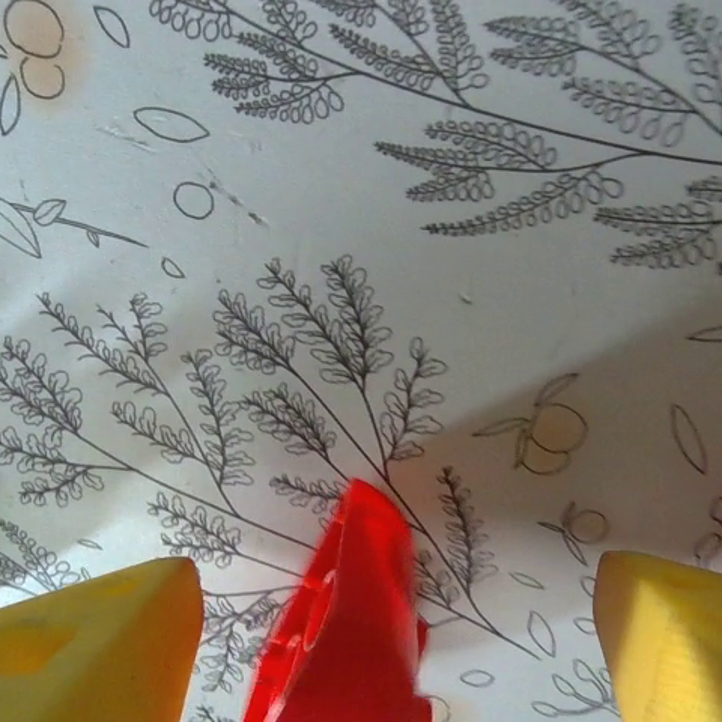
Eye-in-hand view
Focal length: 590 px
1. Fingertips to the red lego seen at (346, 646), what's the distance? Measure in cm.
1.5
